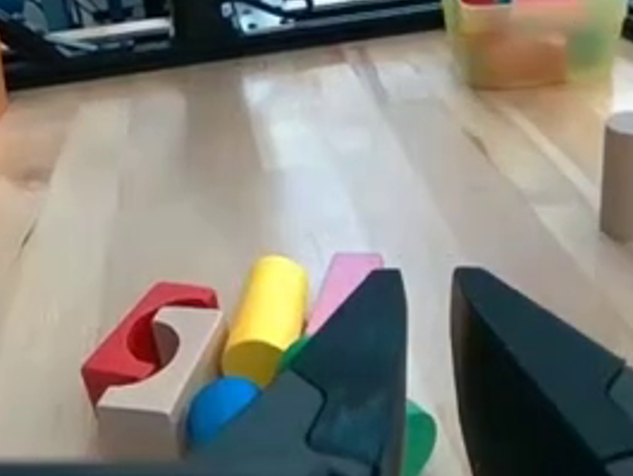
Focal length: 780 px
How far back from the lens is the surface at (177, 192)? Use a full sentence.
In this image, the depth of the surface at (177, 192) is roughly 504mm.
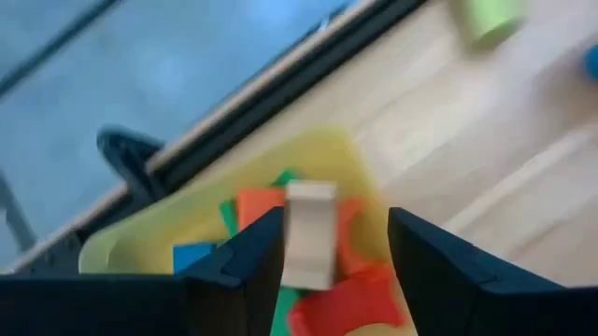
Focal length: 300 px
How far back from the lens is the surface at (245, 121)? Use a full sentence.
In this image, the depth of the surface at (245, 121) is roughly 249mm.
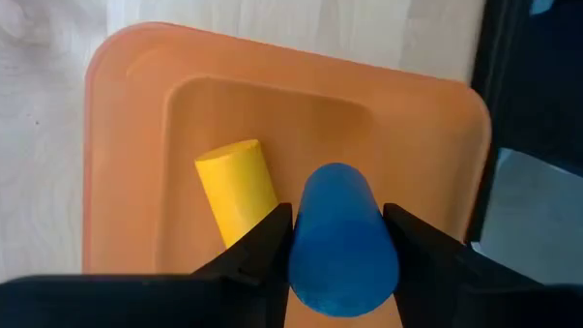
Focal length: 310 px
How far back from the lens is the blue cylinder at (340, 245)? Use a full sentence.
In this image, the depth of the blue cylinder at (340, 245) is roughly 75mm.
